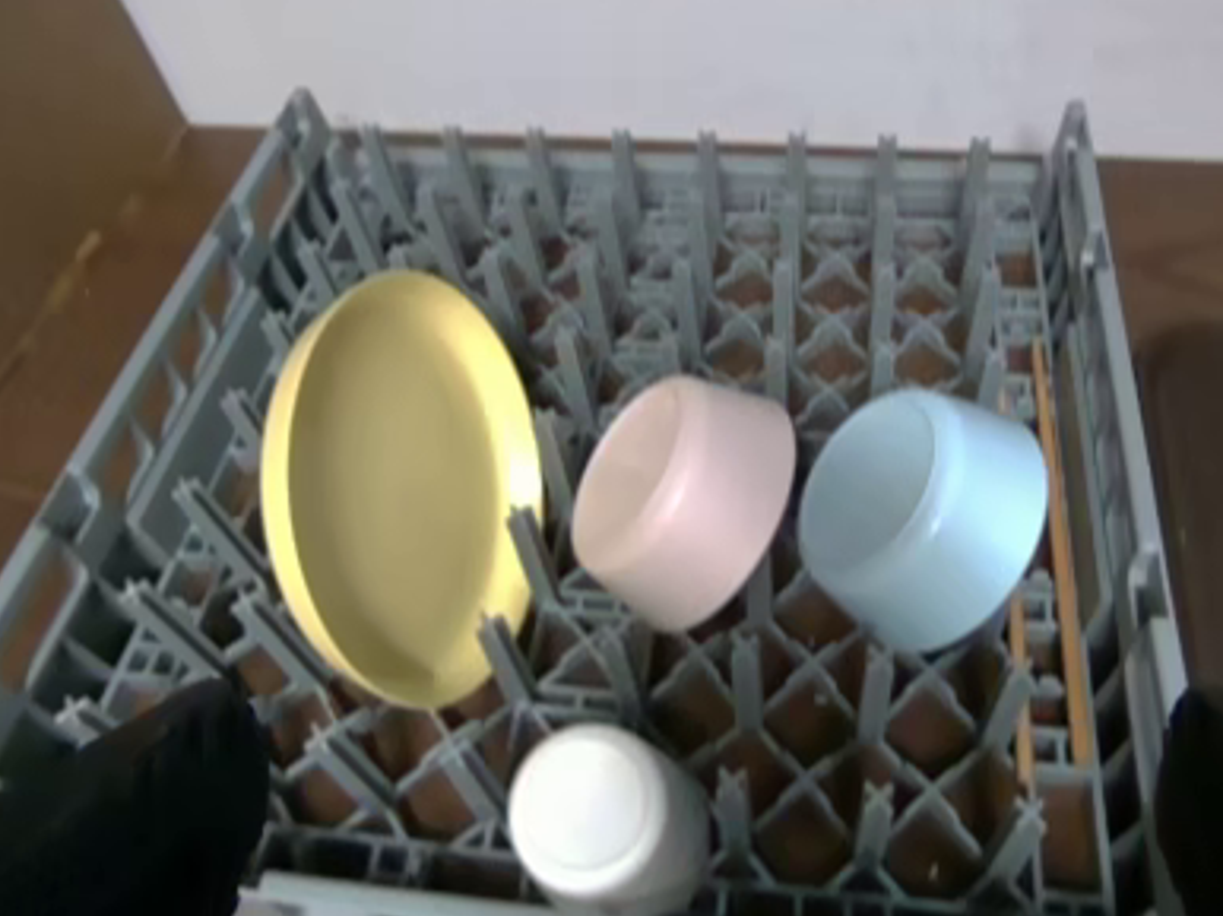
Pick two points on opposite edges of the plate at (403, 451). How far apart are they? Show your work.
Actual span ≈ 17.8 cm
Opposite edges: (400, 274), (400, 702)
Apparent span = 702 − 274 = 428 px
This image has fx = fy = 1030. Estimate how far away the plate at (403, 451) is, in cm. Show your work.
Distance = focal length × actual span ÷ apparent span = 1030 × 17.8 ÷ 428 = 42.8 cm
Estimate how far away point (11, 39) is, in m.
0.644
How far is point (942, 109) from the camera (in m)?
0.698
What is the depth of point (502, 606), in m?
0.489
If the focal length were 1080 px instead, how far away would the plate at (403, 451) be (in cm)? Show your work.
Distance = focal length × actual span ÷ apparent span = 1080 × 17.8 ÷ 428 = 44.9 cm
